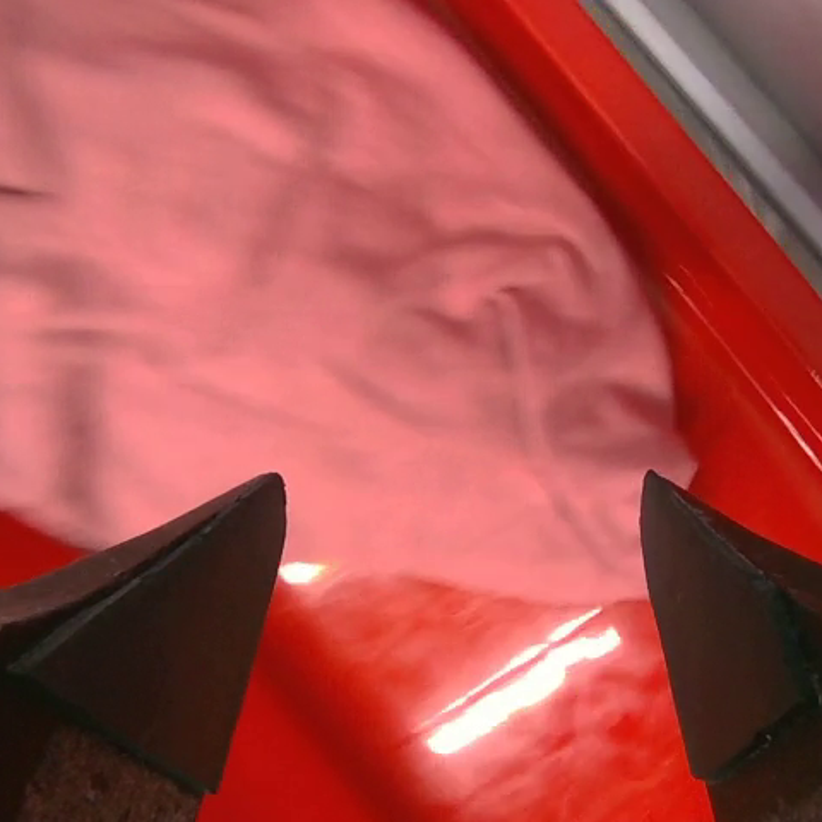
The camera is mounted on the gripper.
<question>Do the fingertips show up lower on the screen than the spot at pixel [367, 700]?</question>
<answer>No.</answer>
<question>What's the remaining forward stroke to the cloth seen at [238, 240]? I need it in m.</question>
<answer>0.107 metres along the approach axis.</answer>
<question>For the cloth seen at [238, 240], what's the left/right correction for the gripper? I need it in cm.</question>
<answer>Best guess: 7.8 centimetres left.</answer>
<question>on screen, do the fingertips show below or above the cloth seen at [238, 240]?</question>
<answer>The fingertips appear below the cloth seen at [238, 240] in the picture.</answer>
